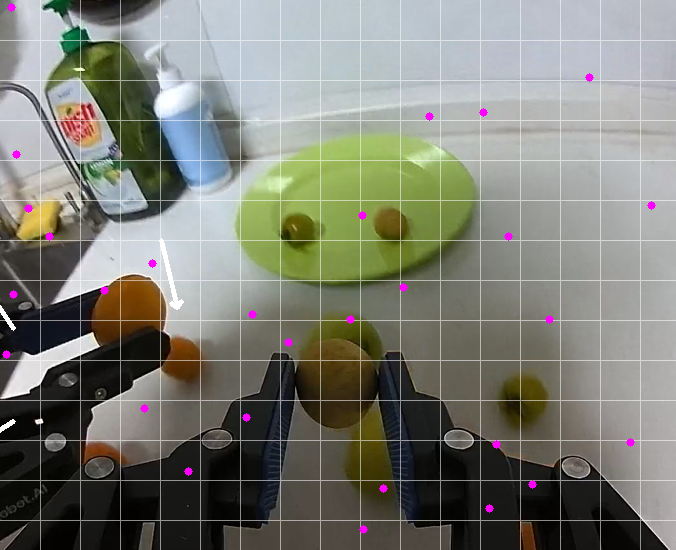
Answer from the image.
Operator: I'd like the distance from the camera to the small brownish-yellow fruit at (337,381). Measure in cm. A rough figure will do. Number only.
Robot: 12
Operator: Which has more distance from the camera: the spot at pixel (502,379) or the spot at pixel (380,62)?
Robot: spot at pixel (380,62)
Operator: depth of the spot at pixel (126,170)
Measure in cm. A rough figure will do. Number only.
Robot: 40
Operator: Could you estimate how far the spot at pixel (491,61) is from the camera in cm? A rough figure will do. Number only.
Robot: 39
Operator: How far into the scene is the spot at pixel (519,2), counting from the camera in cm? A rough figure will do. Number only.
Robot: 33
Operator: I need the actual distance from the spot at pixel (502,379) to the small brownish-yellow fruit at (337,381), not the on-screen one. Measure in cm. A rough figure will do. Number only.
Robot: 16
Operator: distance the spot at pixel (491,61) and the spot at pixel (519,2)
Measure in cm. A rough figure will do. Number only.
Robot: 8
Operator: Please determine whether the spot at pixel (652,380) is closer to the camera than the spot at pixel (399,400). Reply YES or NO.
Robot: NO
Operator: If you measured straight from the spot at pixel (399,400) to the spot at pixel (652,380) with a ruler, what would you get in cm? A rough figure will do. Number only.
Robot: 22
